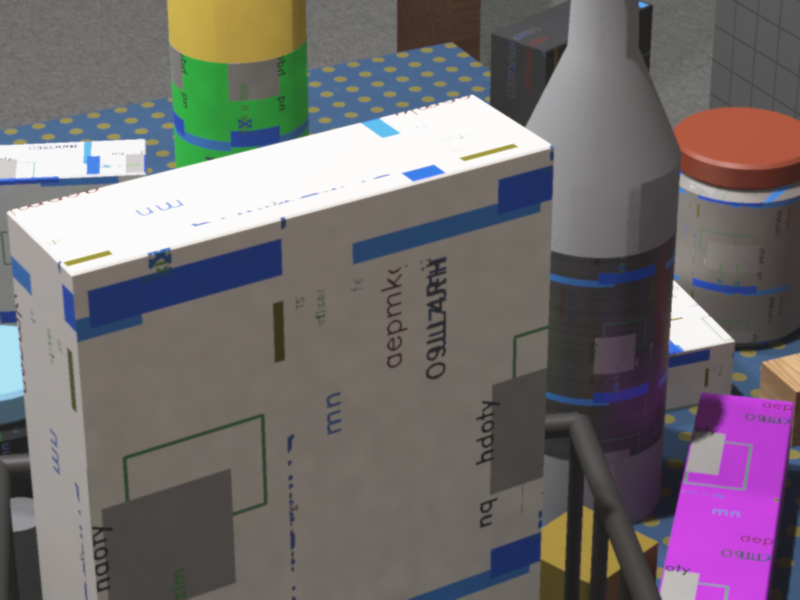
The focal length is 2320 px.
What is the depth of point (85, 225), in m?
0.77
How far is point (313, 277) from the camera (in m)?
0.80
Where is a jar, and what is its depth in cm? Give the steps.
Position in the image: (741, 220)
Edges: (736, 107), (736, 346)
Span in pixels = 346 - 107 = 239 px
Actual span ~ 13.3 cm
Depth = focal length * actual span / span in pixels = 2320 * 13.3 / 239 = 129.1 cm
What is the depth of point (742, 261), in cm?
125.2
